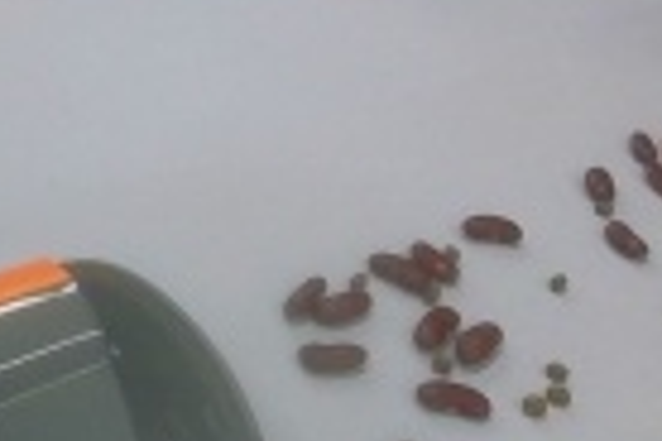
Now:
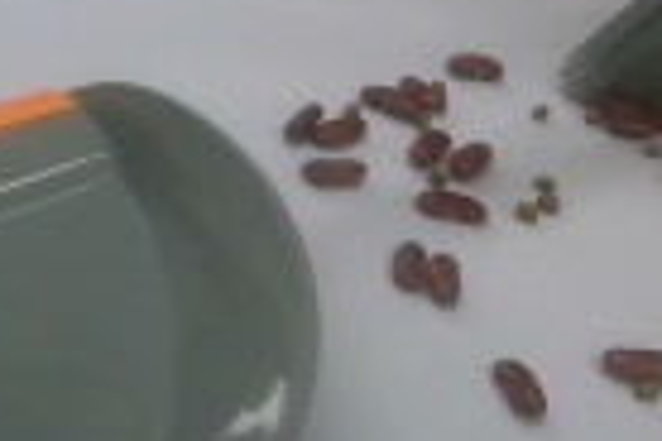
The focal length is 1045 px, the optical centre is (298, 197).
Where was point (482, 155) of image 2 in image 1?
[489, 337]
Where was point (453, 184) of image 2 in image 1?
[458, 371]
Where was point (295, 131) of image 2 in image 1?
[296, 307]
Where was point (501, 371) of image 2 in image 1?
out of view
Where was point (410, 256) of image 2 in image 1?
out of view
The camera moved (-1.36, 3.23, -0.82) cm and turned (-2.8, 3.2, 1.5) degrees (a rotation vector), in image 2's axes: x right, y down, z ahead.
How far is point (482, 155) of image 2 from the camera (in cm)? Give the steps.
Match in image 1: (489, 337)
Lens distortion: small
Without the rotation = (489, 337) rotated by (2.8, -3.2, -1.5) degrees = (431, 280)
Shift in y = 280 - 155 = 125 px
Pixels from centre = 280 - 197 = 83 px
Depth = (focal length × move down - pixels from centre × move ahead) / shift = (1045 × 3.23 - 83 × (-0.82)) / 125 = (3375.35 - (-68.06)) / 125 = 3443.41 / 125 = 27.5 cm
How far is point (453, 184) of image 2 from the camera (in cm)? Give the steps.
Match in image 1: (458, 371)
Lens distortion: small
Without the rotation = (458, 371) rotated by (2.8, -3.2, -1.5) degrees = (402, 314)
Shift in y = 314 - 184 = 130 px
Pixels from centre = 314 - 197 = 117 px
Depth = (focal length × move down - pixels from centre × move ahead) / shift = (1045 × 3.23 - 117 × (-0.82)) / 130 = (3375.35 - (-95.94)) / 130 = 3471.29 / 130 = 26.7 cm
